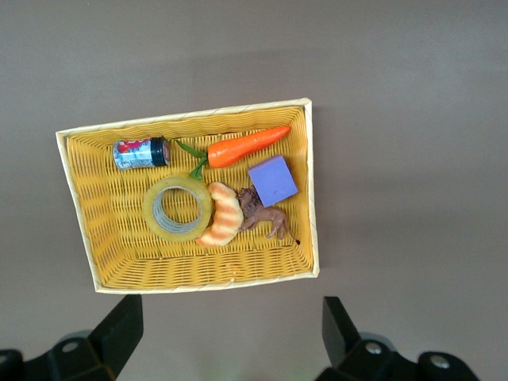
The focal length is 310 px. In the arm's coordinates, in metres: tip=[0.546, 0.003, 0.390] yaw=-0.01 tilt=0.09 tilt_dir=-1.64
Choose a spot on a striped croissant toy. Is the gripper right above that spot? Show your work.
Striped croissant toy: pixel (228, 217)
Spot straight below the gripper: (248, 180)
Gap right in the picture: about -0.034 m
Gap up in the picture: about -0.057 m
Picture right, in the arm's axes = (cos(yaw), sin(yaw)) = (cos(-0.01), sin(-0.01)) = (1.000, -0.010)
Picture up, in the arm's axes = (-sin(yaw), cos(yaw)) = (0.010, 1.000)
Move = gap right * picture right + gap up * picture up = -0.034 * (1.000, -0.010) + (-0.057) * (0.010, 1.000) = (-0.035, -0.057) m
Goal = tip + move = (0.546, 0.003) + (-0.035, -0.057) = (0.511, -0.054) m
Distance to move = sqrt((-0.035)^2 + (-0.057)^2) = 0.067 m
Lined up (within 0.02 m)? 0.067 >= 0.02, so no
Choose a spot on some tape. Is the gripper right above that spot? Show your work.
Tape: pixel (171, 230)
Spot straight below the gripper: (248, 180)
Gap right in the picture: about -0.130 m
Gap up in the picture: about -0.077 m
Picture right, in the arm's axes = (cos(yaw), sin(yaw)) = (cos(-0.01), sin(-0.01)) = (1.000, -0.010)
Picture up, in the arm's axes = (-sin(yaw), cos(yaw)) = (0.010, 1.000)
Move = gap right * picture right + gap up * picture up = -0.130 * (1.000, -0.010) + (-0.077) * (0.010, 1.000) = (-0.131, -0.076) m
Goal = tip + move = (0.546, 0.003) + (-0.131, -0.076) = (0.415, -0.073) m
Distance to move = sqrt((-0.131)^2 + (-0.076)^2) = 0.151 m
Lined up (within 0.02 m)? 0.151 >= 0.02, so no
